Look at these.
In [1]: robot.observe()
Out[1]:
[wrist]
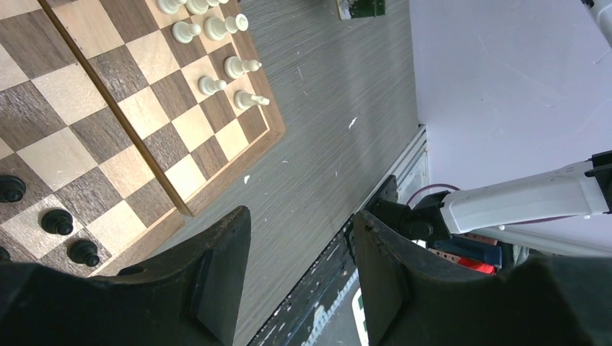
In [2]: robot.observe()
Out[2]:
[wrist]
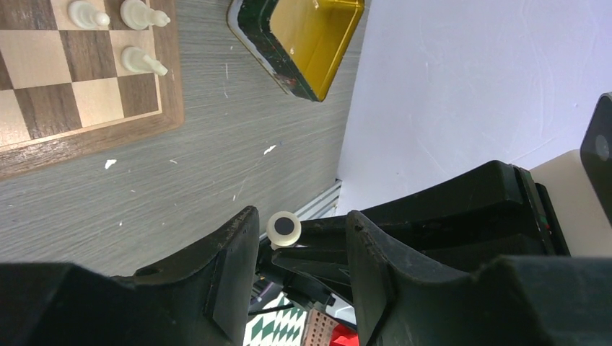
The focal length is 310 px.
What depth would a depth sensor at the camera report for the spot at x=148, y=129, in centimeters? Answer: approx. 25.5 cm
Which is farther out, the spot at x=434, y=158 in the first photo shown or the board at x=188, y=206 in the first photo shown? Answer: the spot at x=434, y=158 in the first photo shown
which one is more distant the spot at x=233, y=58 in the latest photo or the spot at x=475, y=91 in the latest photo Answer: the spot at x=475, y=91 in the latest photo
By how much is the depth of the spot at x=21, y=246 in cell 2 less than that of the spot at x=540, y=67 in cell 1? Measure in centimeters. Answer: 35.1 cm
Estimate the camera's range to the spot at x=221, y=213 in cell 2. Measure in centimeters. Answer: approx. 41.9 cm
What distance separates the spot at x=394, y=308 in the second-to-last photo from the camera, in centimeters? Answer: approx. 7.6 cm
